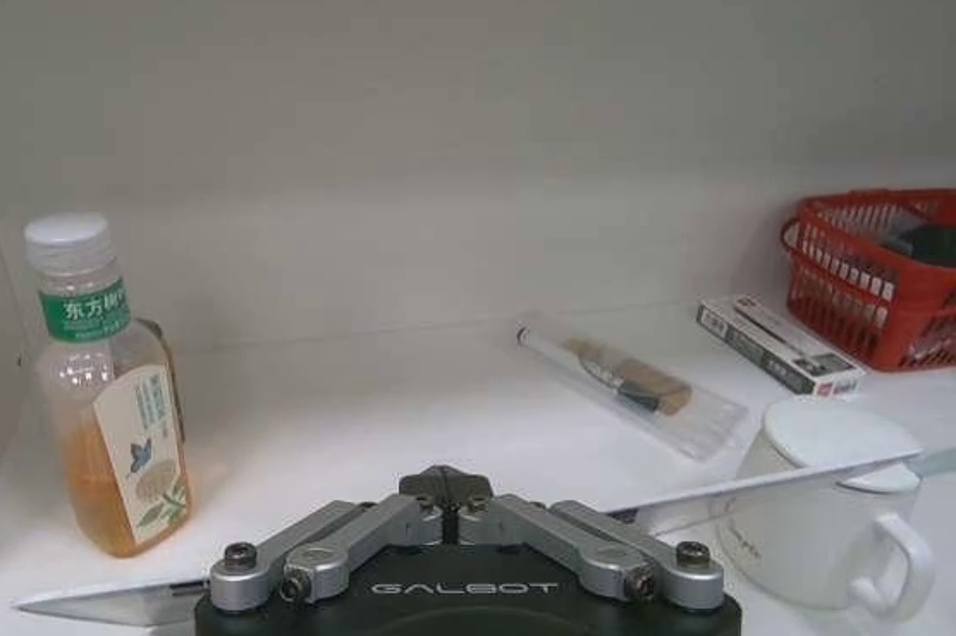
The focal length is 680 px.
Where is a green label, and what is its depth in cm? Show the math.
Pixel: (86, 313)
Edge pixels: (82, 294), (90, 342)
Span in pixels = sqrt((90 - 82)^2 + (342 - 294)^2) = 49 px
Actual span ≈ 2.3 cm
Depth = focal length * actual span / span in pixels = 680 * 2.3 / 49 = 31.9 cm
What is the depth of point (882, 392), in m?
0.555
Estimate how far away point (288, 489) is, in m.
0.434
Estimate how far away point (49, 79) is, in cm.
44.3
